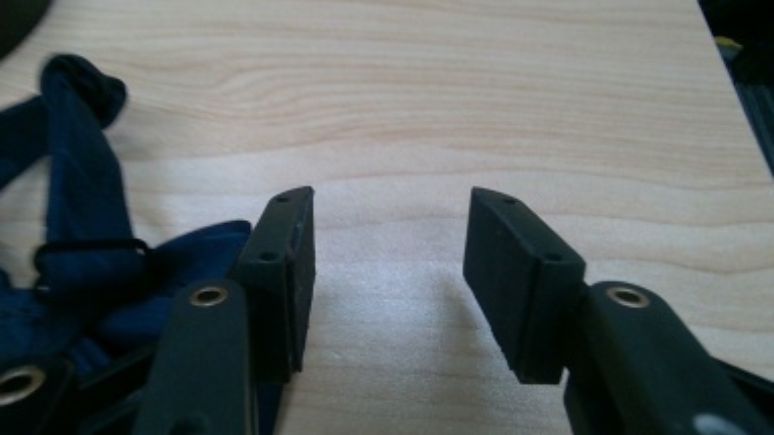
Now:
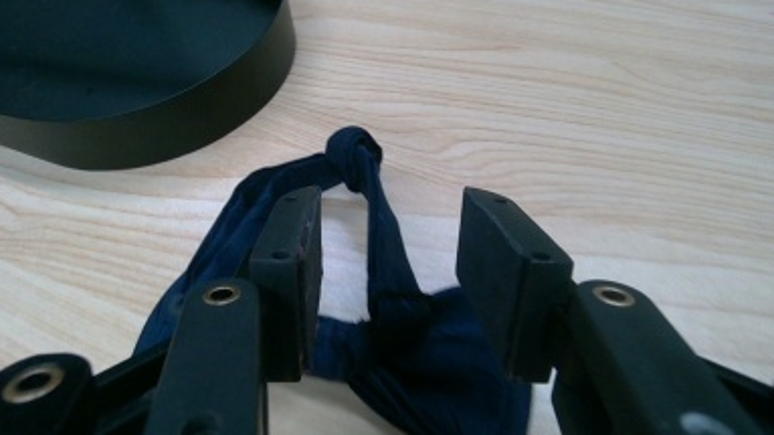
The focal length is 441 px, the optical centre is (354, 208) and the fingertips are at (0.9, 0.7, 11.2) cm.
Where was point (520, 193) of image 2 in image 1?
[304, 119]
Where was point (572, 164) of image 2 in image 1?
[363, 83]
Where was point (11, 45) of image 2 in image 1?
out of view
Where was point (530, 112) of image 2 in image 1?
[322, 33]
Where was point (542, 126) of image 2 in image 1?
[334, 46]
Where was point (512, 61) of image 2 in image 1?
out of view
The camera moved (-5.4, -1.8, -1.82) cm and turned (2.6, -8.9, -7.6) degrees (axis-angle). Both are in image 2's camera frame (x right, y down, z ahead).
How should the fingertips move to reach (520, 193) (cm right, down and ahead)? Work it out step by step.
Match in image 1: (304, 119)
Lens distortion: small
Without the rotation = (304, 119) rotated by (-2.6, 8.9, 7.6) degrees = (383, 139)
Parallax in x = 383 - 520 = -137 px
Pixels from centre = 383 - 354 = 29 px
Depth = (focal length × move right - pixels from centre × move ahead) / parallax = (441 × (-5.4) - 29 × (-1.82)) / (-137) = (-2381.4 - (-52.78)) / (-137) = -2328.62 / (-137) = 17.0 cm
Right of the camera = (x - centre x) × depth / focal length = (520 - 354) × 17.0 / 441 = 6.4 cm
Down from the camera = (y - centre y) × depth / focal length = (193 - 208) × 17.0 / 441 = -0.6 cm
From the fingertips = (right, down, depth) - fingertips = (6.4, -0.6, 17.0) - (0.9, 0.7, 11.2) = (5.5, -1.3, 5.8) cm
Between the fingers? no
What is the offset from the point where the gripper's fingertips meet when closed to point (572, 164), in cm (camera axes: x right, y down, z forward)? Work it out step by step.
Match in image 1: (363, 83)
Lens distortion: small
Without the rotation = (363, 83) rotated by (-2.6, 8.9, 7.6) degrees = (447, 109)
Parallax in x = 447 - 572 = -125 px
Pixels from centre = 447 - 354 = 93 px
Depth = (focal length × move right - pixels from centre × move ahead) / parallax = (441 × (-5.4) - 93 × (-1.82)) / (-125) = (-2381.4 - (-169.26)) / (-125) = -2212.14 / (-125) = 17.7 cm
Right of the camera = (x - centre x) × depth / focal length = (572 - 354) × 17.7 / 441 = 8.7 cm
Down from the camera = (y - centre y) × depth / focal length = (164 - 208) × 17.7 / 441 = -1.8 cm
From the fingertips = (right, down, depth) - fingertips = (8.7, -1.8, 17.7) - (0.9, 0.7, 11.2) = (7.8, -2.5, 6.5) cm
Between the fingers? no
